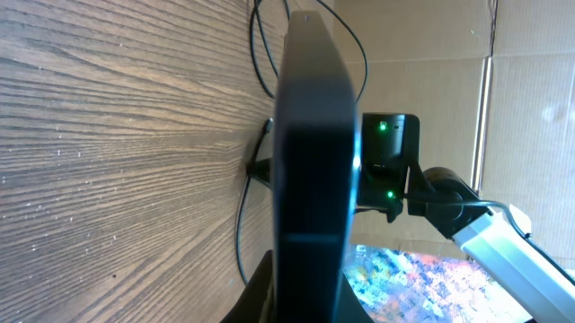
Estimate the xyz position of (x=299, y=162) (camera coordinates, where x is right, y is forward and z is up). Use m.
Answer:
(0.002, 0.044, 0.000)

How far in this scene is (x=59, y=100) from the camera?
181 mm

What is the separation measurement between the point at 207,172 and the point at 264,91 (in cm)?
19.2

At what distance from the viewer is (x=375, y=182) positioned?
1.180ft

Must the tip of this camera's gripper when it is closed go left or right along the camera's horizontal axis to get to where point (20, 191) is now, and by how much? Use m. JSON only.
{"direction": "left", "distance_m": 0.151}

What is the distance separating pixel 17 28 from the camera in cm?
16.0

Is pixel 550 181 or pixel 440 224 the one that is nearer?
pixel 440 224

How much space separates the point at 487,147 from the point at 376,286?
0.57 metres

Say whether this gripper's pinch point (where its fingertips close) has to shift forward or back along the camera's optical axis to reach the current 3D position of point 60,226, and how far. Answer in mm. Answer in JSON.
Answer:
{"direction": "forward", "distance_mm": 90}

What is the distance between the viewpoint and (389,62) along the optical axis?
35.35 inches

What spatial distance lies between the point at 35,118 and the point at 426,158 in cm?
92.3

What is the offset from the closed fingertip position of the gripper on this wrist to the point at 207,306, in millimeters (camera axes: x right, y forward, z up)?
(-96, 250, -138)

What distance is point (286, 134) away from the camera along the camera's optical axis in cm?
4.3

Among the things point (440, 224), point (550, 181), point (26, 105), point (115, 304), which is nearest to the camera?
point (26, 105)

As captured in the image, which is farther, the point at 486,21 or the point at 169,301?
the point at 486,21

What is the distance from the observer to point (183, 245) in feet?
0.99

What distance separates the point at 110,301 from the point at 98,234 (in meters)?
0.06

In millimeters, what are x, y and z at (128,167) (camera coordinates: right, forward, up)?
(-128, 231, -4)

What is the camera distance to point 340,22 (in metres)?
0.93

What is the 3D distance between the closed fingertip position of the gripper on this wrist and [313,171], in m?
0.06

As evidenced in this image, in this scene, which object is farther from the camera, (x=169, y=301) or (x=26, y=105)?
(x=169, y=301)

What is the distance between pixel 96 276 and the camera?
210 millimetres

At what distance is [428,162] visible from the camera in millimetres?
893

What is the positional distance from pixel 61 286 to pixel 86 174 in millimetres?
74

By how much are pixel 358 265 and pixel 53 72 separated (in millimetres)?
1010

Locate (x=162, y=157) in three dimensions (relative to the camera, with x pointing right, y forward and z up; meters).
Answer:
(-0.115, 0.265, 0.004)

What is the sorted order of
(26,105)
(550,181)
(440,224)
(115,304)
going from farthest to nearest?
(550,181) > (440,224) > (115,304) > (26,105)
